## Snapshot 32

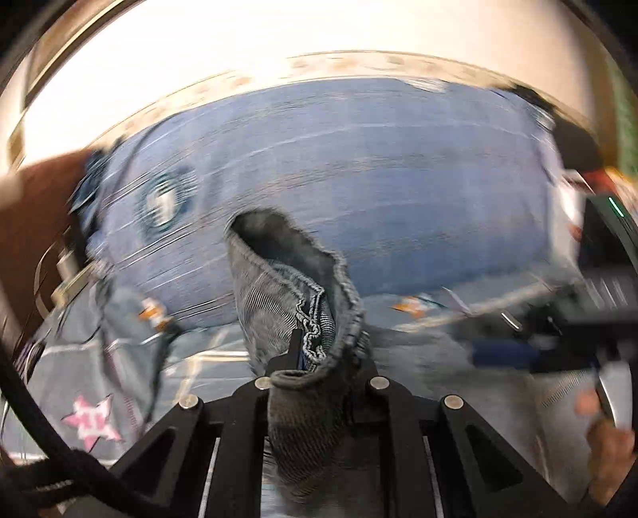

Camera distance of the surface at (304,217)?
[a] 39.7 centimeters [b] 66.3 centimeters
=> a
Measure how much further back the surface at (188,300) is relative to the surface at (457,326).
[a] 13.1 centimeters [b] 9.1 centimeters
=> b
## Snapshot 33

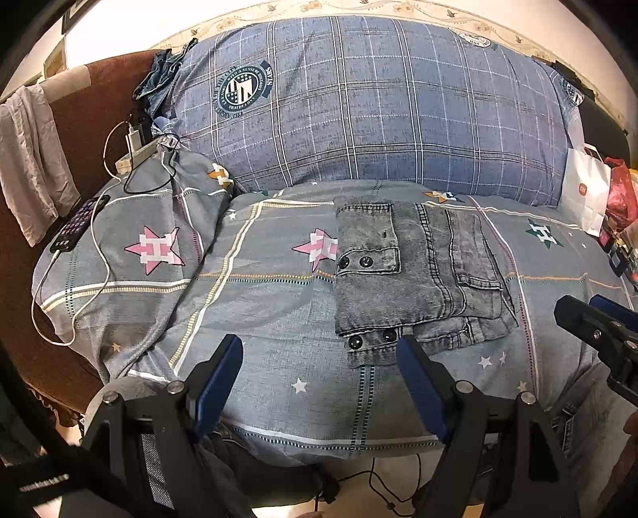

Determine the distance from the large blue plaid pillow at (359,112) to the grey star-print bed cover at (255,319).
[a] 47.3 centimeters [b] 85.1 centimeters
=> a
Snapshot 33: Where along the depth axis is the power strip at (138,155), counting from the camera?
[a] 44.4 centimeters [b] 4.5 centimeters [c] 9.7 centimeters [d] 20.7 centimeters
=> a
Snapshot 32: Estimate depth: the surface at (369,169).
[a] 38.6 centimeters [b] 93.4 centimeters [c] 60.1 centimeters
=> a
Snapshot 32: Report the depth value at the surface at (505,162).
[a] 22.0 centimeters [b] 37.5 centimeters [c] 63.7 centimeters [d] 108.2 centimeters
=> b
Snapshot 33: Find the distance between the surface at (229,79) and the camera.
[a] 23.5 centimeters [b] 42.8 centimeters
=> b
